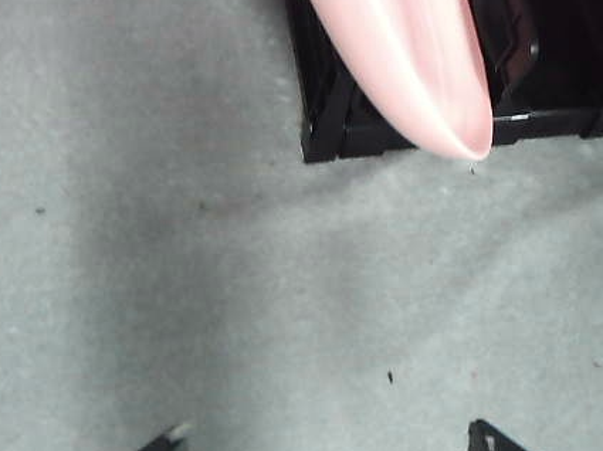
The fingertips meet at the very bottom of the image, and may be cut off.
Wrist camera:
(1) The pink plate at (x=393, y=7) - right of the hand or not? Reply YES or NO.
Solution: YES
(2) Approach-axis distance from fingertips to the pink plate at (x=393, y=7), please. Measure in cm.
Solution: 12.3 cm
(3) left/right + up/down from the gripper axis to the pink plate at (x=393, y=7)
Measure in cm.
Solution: right by 2.0 cm and up by 8.3 cm
